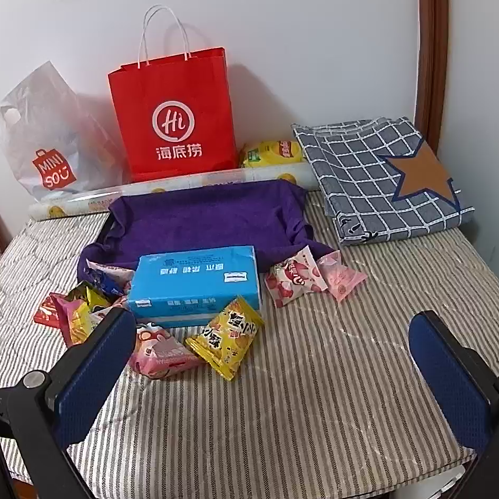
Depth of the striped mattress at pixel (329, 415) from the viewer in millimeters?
276 millimetres or so.
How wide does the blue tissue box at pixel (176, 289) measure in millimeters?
Around 92 millimetres, I'd say.
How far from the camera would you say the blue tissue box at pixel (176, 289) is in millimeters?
It's 353 millimetres away.
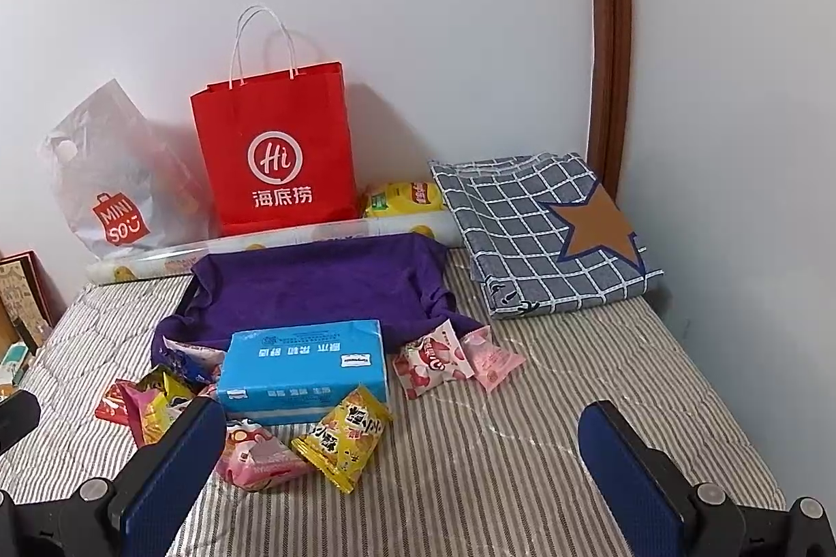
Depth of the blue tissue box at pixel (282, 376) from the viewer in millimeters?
353 millimetres or so.
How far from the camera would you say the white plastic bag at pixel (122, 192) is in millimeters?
It's 535 millimetres away.
